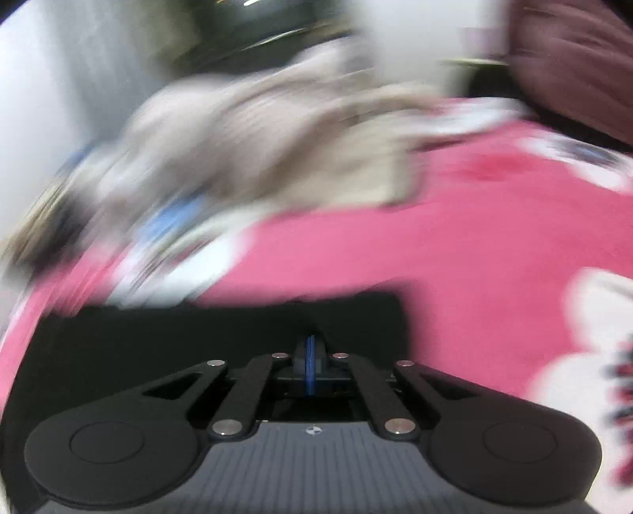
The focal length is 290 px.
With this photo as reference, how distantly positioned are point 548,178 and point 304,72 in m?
0.306

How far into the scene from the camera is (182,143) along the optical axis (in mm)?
307

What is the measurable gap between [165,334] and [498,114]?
0.552 meters

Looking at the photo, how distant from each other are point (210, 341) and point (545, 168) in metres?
0.379

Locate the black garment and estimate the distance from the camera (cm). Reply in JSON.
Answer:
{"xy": [158, 336], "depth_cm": 16.3}

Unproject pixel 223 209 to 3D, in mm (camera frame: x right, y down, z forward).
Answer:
(-110, -76, 337)

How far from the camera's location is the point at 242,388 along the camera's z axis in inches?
2.87

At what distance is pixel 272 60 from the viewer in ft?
7.710

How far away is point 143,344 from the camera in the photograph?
16.1cm

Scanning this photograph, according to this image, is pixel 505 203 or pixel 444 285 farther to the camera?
pixel 505 203

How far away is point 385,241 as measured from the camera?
0.222 metres

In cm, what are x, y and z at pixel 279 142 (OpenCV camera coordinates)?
(-3.5, -12.8, 27.1)

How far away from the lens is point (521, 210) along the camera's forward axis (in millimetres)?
209

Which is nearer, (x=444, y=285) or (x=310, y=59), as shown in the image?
(x=444, y=285)

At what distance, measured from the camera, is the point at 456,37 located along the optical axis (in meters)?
1.004

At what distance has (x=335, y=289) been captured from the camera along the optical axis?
19.6 cm

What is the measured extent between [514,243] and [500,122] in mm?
330

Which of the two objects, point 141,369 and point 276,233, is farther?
point 276,233
